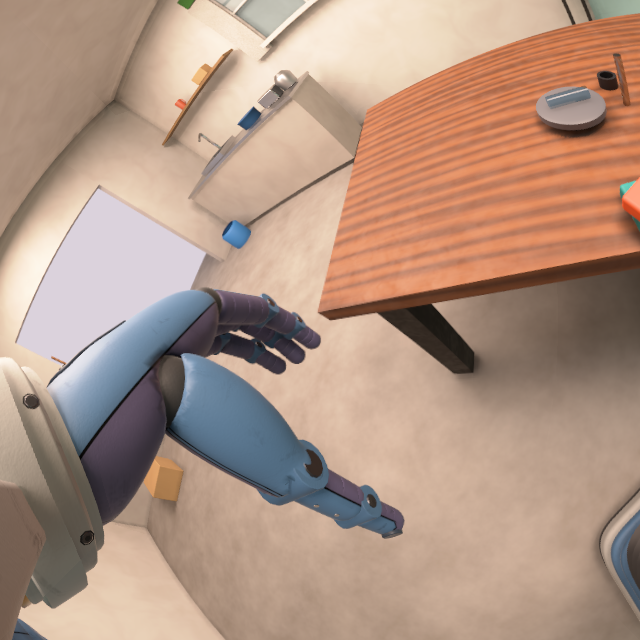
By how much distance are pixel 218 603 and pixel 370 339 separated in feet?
7.23

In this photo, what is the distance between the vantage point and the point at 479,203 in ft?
1.76

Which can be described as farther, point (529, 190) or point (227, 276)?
point (227, 276)

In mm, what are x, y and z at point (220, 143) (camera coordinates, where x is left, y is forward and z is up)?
(1386, 3573, 2458)

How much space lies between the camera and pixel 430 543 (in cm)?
90.5

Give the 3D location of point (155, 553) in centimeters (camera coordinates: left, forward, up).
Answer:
(170.0, 214.4, -241.2)

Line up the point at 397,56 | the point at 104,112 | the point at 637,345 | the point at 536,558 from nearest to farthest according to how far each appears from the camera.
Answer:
1. the point at 536,558
2. the point at 637,345
3. the point at 397,56
4. the point at 104,112

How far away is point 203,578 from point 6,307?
321.0cm

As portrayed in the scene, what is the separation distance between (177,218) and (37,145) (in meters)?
2.10

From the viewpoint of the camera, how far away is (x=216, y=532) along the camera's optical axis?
1.78 meters

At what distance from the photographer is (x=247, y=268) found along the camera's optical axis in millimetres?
3267

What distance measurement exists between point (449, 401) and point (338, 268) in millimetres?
773

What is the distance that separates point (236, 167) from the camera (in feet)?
9.64

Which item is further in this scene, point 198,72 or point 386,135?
point 198,72

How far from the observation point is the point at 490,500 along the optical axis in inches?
33.18

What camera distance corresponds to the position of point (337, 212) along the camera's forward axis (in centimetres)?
241.9

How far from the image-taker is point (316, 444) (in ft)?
5.08

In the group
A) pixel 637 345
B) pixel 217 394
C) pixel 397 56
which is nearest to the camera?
pixel 217 394

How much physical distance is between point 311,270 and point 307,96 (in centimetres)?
163.6

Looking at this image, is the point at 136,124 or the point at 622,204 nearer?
the point at 622,204

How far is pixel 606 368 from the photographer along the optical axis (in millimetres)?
723

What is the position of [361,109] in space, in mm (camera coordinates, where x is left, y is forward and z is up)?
(-462, 2789, 2343)

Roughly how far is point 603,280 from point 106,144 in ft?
16.00
